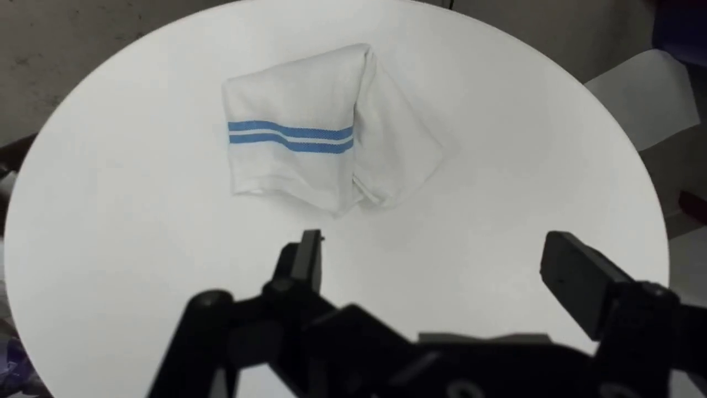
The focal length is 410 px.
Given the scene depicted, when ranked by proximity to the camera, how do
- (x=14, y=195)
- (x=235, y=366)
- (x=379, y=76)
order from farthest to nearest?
(x=14, y=195), (x=379, y=76), (x=235, y=366)

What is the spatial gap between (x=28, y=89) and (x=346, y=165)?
52.81 inches

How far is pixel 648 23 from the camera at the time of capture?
1175mm

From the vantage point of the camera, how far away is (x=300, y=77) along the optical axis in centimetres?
40.4

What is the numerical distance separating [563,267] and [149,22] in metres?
1.33

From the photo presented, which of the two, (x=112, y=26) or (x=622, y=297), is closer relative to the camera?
(x=622, y=297)

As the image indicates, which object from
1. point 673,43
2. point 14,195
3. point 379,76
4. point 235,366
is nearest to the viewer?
point 235,366

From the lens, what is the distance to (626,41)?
119.5cm

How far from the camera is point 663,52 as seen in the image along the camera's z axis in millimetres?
1194

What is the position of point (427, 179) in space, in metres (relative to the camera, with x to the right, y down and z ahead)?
(0.084, -0.025, 0.476)

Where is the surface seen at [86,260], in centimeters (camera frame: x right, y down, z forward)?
(-36.0, 7.9, 54.3)

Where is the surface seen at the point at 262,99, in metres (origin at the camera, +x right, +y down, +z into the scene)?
(-0.096, -0.105, 0.419)

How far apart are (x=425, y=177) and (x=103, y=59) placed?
1196 mm

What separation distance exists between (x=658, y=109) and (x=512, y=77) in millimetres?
1149

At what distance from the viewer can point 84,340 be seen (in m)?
0.60

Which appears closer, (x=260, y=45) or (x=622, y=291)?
(x=622, y=291)

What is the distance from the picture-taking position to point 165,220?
20.39 inches

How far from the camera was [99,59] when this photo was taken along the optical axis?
1.21m

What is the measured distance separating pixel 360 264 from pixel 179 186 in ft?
0.81

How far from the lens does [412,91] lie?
1.425 ft

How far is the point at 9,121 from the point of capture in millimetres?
1305

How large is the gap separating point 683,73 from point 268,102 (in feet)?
4.47

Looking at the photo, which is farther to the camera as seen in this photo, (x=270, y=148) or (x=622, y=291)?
(x=270, y=148)
